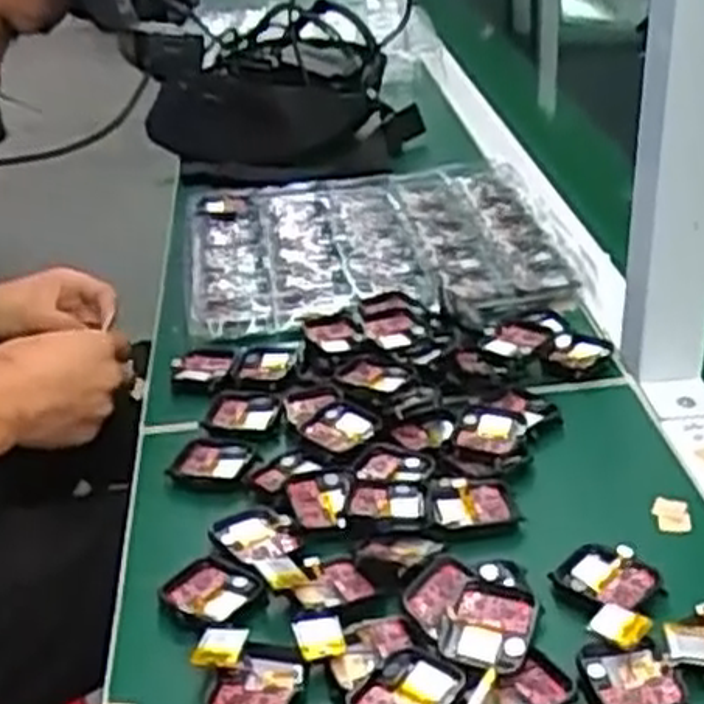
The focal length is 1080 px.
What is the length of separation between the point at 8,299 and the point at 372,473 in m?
0.467

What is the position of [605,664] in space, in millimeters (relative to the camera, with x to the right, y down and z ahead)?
(106, 131, 443)

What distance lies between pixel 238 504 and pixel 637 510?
20.7 cm

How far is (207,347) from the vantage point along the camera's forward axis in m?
0.720

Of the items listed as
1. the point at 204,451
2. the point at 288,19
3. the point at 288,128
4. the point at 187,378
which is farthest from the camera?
the point at 288,19

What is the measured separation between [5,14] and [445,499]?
397 mm

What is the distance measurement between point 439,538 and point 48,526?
0.401m

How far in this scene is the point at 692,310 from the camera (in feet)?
2.076

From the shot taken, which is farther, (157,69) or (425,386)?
(157,69)

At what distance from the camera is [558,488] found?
57.0 cm

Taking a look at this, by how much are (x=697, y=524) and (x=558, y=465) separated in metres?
0.085

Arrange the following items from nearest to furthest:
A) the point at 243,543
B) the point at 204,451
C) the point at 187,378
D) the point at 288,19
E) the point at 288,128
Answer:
1. the point at 243,543
2. the point at 204,451
3. the point at 187,378
4. the point at 288,128
5. the point at 288,19

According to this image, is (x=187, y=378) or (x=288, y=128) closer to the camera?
(x=187, y=378)

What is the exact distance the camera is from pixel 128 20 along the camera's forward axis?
741 millimetres

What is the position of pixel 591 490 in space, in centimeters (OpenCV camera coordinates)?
(12.6, 7.3, 56.3)

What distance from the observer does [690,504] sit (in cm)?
54.8

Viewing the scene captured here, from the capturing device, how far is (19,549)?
2.567 ft

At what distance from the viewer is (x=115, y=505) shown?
2.863 feet

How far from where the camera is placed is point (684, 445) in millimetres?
597

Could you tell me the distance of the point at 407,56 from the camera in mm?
1317

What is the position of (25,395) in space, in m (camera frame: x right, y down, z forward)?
(-0.216, 0.029, 0.717)

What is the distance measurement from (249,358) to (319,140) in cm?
44.8

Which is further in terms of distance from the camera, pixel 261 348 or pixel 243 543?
pixel 261 348
